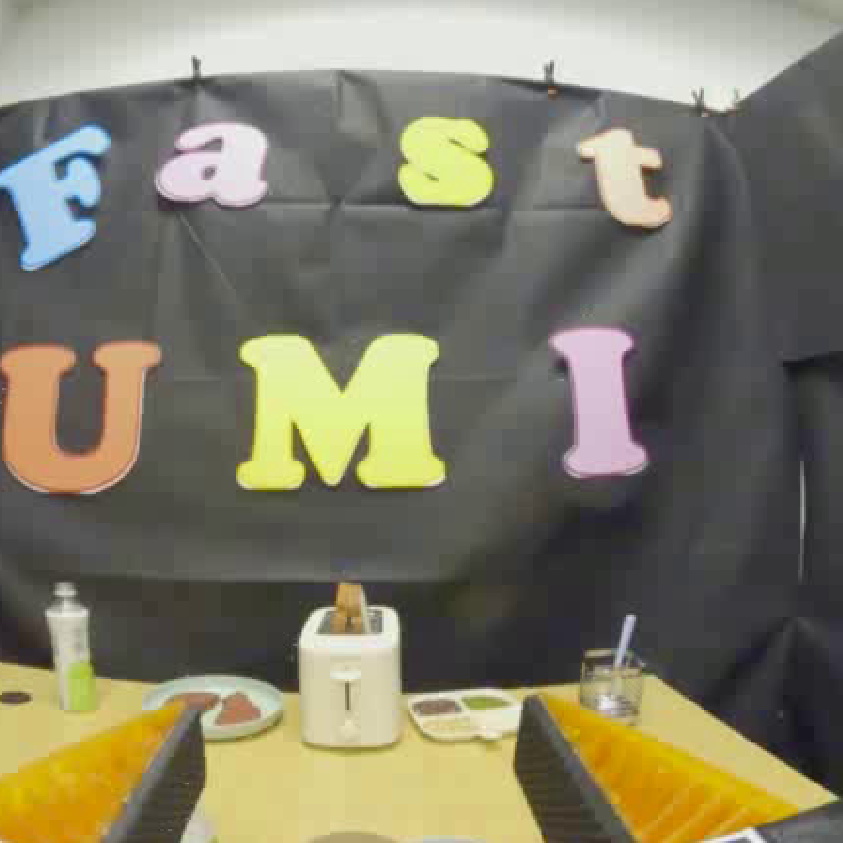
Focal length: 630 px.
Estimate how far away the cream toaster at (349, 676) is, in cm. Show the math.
Physical span ≈ 12.0 cm
Edge pixels: (299, 676), (401, 676)
Apparent span = 401 − 299 = 102 px
Distance = focal length × physical span / apparent span = 630 × 12.0 / 102 = 74.1 cm
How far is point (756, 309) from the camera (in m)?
1.019
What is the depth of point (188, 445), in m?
1.036
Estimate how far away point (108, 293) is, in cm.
106.8
